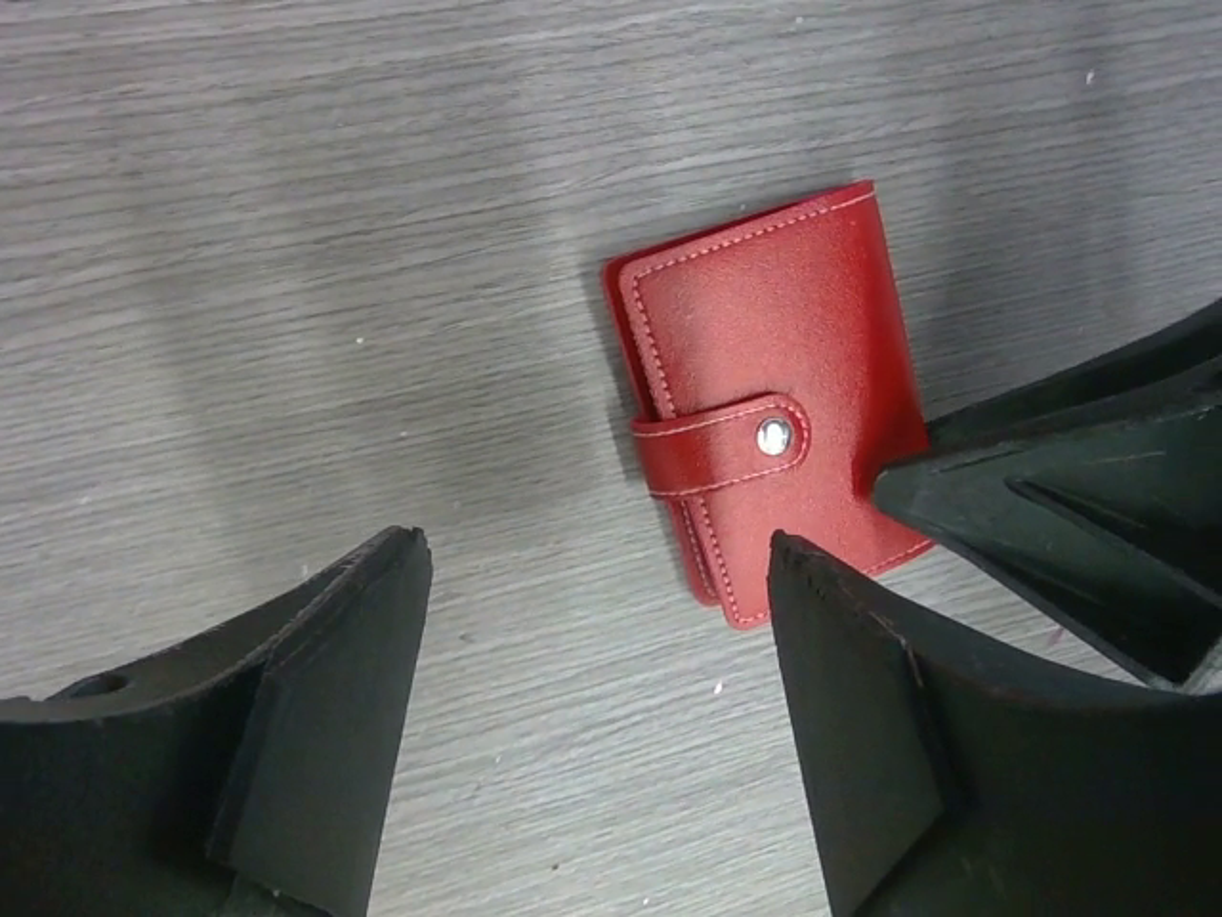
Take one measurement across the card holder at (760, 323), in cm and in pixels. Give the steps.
Physical size ~ 8.0 cm
Edge pixels: (634, 441), (914, 380)
Size in pixels = sqrt((914 - 634)**2 + (441 - 380)**2) = 287 px
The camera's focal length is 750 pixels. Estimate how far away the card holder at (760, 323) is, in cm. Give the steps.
Distance from the camera = focal length * physical size / size in pixels = 750 * 8.0 / 287 = 20.9 cm
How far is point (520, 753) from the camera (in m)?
0.222
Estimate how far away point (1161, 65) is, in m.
0.220
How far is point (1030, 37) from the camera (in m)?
0.209
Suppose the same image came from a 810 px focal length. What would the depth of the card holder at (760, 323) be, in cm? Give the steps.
Distance from the camera = focal length * physical size / size in pixels = 810 * 8.0 / 287 = 22.6 cm
